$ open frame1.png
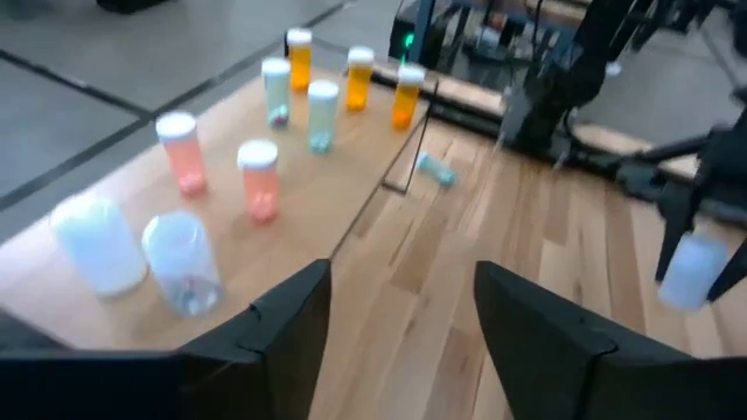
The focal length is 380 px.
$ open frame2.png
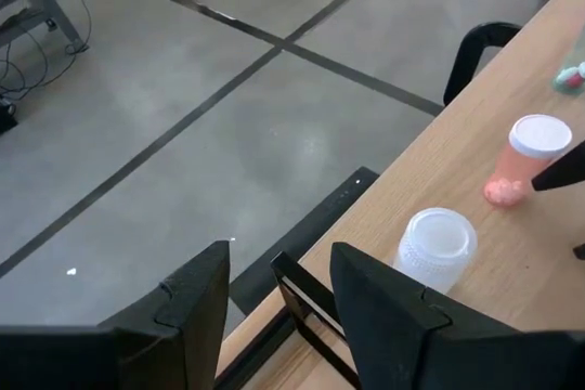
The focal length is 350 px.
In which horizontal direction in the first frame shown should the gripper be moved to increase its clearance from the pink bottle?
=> right
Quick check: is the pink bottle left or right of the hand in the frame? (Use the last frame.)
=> right
